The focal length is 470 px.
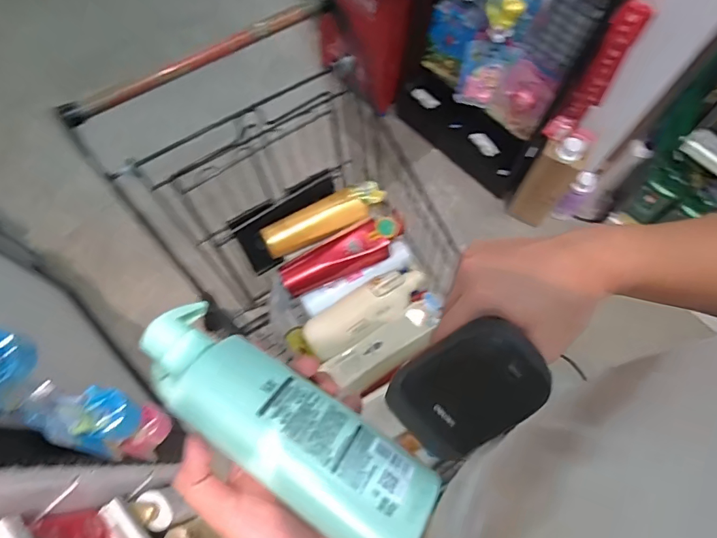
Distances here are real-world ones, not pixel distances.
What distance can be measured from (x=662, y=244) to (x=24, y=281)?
137.4cm

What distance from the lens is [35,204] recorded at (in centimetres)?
194.8

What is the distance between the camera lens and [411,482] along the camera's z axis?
29.8cm

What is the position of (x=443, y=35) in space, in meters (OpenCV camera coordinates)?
(0.257, -0.711, 1.416)

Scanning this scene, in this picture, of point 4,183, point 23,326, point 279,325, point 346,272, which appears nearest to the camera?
point 346,272

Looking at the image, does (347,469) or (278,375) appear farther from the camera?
(278,375)

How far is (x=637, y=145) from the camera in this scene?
1471 millimetres

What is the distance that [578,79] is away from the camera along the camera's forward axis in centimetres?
115.4

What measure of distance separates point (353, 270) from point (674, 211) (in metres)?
1.02

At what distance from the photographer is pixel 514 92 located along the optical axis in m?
1.33

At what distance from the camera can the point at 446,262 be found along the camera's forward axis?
0.78 meters

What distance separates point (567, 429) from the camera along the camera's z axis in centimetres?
34.3

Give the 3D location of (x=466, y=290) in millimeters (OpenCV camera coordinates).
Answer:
(74, 15, 320)

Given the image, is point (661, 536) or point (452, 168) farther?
point (452, 168)

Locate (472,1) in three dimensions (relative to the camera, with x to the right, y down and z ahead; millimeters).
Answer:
(317, -744, 1294)

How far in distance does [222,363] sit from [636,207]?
1.48 m

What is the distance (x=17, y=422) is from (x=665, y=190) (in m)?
1.53

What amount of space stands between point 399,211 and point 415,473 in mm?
646

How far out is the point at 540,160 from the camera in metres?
1.32

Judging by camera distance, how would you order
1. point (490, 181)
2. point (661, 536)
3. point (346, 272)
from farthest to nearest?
point (490, 181)
point (346, 272)
point (661, 536)

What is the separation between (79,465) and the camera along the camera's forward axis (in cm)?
70.8

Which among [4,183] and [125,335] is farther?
[4,183]

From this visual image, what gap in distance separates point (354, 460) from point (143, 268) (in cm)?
149.0
